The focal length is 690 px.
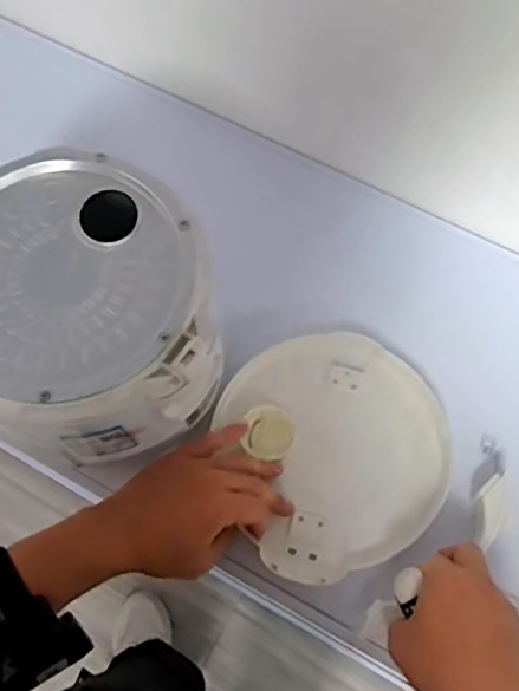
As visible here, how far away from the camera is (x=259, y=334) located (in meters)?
0.675

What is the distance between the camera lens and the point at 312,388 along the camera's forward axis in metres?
0.637

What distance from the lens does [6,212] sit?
0.495 m

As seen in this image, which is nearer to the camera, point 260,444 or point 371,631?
point 371,631

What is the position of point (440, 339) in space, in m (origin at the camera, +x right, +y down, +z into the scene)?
(0.174, -0.005, 0.671)

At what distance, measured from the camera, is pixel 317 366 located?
2.106ft

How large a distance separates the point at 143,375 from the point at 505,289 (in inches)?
14.87

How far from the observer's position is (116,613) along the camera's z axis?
145.5cm

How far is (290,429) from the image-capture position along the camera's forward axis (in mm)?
622

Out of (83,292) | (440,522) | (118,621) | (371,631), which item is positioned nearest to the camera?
(83,292)

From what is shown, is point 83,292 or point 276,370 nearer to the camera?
point 83,292

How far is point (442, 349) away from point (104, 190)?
0.352m

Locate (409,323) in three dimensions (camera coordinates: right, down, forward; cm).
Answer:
(14.7, -2.2, 68.3)

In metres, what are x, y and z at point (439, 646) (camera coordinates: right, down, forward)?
(0.117, 0.196, 0.442)

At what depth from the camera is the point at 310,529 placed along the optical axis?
1.917 feet

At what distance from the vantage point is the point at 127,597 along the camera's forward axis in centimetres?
147.0

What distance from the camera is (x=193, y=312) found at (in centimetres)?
46.6

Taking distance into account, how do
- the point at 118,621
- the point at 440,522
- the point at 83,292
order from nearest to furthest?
1. the point at 83,292
2. the point at 440,522
3. the point at 118,621

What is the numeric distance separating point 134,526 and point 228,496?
0.247 feet

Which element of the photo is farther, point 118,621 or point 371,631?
point 118,621

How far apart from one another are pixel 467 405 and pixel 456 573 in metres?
0.191

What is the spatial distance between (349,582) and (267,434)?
0.479 feet

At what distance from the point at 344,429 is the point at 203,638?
1.002 m
